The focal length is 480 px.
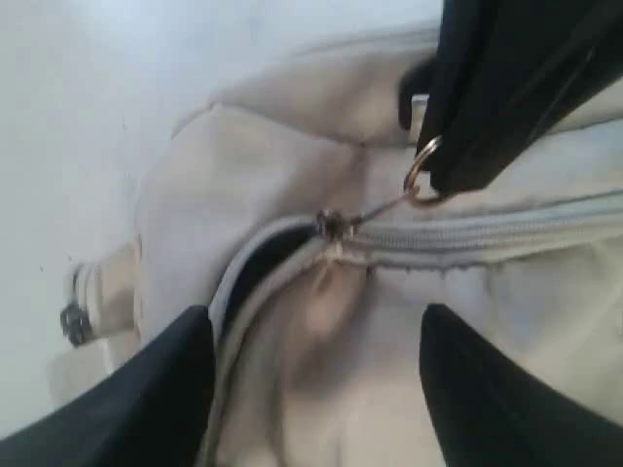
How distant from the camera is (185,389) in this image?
0.096 meters

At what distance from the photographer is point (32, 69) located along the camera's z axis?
43.0cm

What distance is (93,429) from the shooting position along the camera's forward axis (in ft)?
0.224

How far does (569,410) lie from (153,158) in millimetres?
364

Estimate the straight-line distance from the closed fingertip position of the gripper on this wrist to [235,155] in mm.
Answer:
74

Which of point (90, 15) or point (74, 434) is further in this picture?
point (90, 15)

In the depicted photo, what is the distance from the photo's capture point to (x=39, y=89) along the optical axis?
42.3 centimetres

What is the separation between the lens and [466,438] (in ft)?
0.296

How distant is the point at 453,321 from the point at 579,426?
3.7cm

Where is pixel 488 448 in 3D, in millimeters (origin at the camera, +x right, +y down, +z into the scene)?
(29, 39, 80)

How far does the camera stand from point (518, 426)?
0.225 feet

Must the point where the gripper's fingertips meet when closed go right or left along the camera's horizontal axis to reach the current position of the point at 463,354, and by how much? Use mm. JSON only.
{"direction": "right", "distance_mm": 27}

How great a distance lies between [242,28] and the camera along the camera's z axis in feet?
1.378

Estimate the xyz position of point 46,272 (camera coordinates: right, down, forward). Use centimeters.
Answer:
(-20.2, 4.7, 37.1)

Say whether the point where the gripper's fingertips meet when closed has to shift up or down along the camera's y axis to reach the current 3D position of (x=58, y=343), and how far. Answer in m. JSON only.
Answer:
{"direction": "down", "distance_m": 0.064}

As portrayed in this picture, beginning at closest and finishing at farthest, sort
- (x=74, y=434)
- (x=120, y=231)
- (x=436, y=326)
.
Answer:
(x=74, y=434), (x=436, y=326), (x=120, y=231)

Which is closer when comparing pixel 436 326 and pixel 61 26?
pixel 436 326

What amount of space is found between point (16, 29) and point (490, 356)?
1.673 feet

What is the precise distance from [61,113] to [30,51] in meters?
0.078

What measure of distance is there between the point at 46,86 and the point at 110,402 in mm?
424

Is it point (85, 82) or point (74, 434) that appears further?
point (85, 82)

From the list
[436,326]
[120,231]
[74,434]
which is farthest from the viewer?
[120,231]

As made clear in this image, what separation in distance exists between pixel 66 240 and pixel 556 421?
0.381 meters

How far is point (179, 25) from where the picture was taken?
0.429 metres

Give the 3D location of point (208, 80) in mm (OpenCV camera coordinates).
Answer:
(-86, -111, 407)

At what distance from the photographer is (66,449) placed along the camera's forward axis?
0.207 feet

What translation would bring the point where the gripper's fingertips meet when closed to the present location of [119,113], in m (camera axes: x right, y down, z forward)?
(-0.162, -0.115, 0.286)
